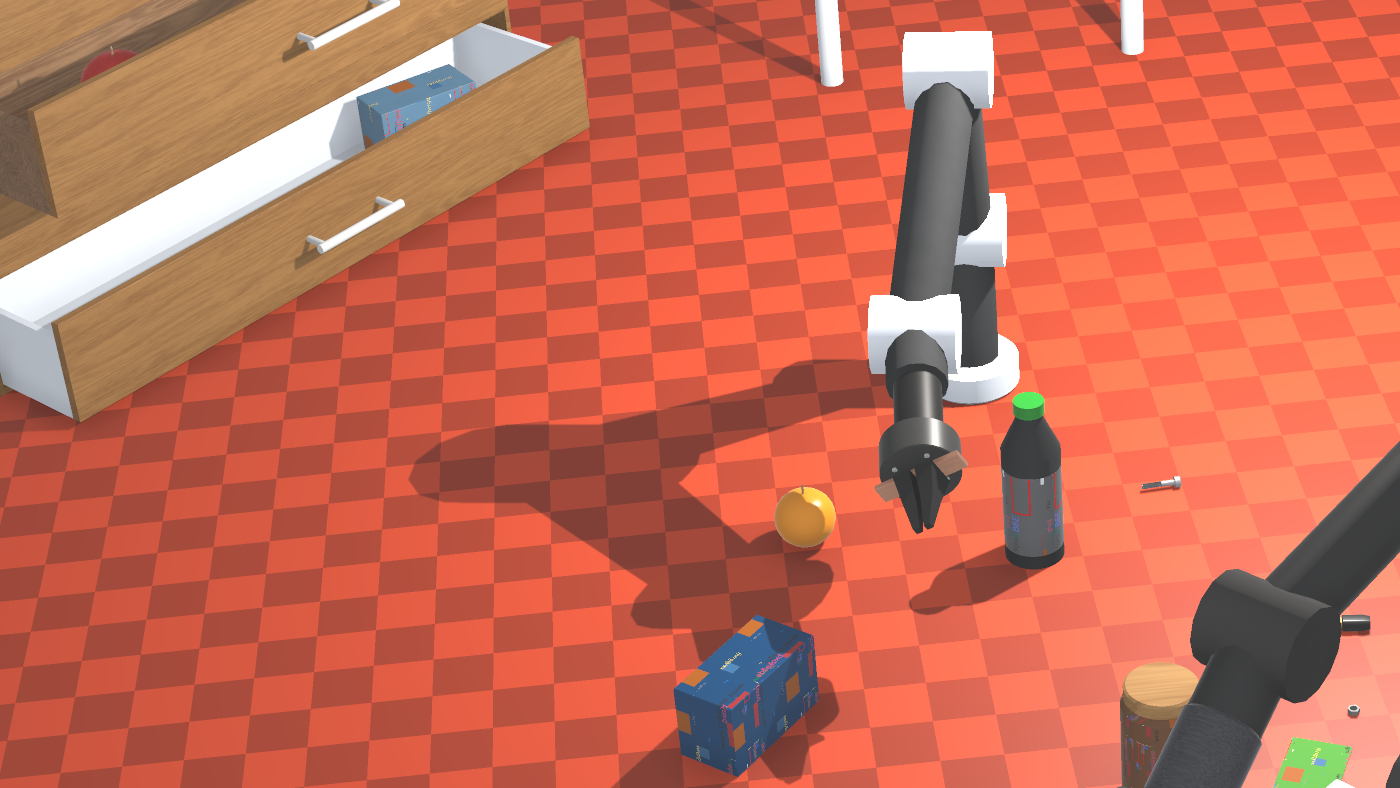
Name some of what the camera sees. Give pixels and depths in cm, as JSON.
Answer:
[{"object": "plug", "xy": [1355, 622], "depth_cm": 291.6}, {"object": "bottle", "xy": [1032, 487], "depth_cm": 299.9}]

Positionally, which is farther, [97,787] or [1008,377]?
[1008,377]

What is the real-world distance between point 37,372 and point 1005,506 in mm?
1105

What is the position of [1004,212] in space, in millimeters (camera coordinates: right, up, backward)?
(313, 187, -3241)

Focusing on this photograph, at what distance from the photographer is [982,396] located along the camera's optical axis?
329.9cm

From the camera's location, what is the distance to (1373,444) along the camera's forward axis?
317.8cm

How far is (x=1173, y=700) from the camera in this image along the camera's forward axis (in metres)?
2.660

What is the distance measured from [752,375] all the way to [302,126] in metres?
0.764

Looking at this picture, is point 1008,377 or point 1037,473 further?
point 1008,377

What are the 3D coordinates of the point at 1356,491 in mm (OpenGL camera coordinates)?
(472, -70, -2263)

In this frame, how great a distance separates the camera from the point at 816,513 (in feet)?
10.118

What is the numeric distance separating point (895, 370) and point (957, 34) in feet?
1.153

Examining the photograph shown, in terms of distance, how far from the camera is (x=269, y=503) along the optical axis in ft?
10.733

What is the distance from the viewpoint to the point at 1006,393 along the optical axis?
130.36 inches

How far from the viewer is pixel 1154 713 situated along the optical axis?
265.8 centimetres

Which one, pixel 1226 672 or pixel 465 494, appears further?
pixel 465 494

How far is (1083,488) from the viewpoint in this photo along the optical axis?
124.38 inches

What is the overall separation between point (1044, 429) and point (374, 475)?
0.738 m
